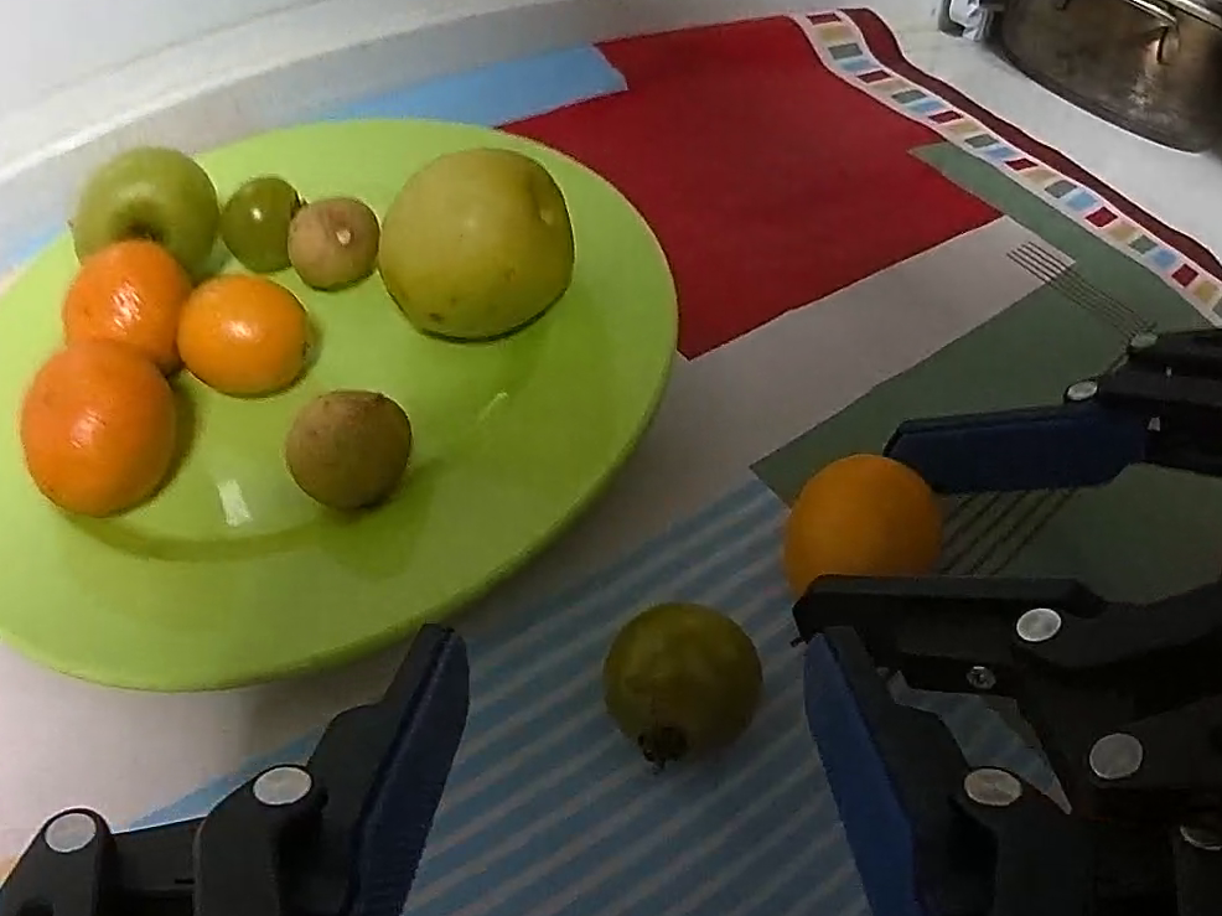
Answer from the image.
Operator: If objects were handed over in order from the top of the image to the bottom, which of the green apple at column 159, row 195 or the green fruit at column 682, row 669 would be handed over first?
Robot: The green apple.
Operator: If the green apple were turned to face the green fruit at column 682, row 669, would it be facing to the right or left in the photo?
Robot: Right.
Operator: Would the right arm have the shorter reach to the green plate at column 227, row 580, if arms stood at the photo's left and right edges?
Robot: No.
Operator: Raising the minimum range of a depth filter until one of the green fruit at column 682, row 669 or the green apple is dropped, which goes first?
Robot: The green fruit.
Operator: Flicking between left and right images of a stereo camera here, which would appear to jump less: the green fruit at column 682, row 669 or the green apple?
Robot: The green apple.
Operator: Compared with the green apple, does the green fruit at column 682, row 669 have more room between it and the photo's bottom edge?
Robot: No.
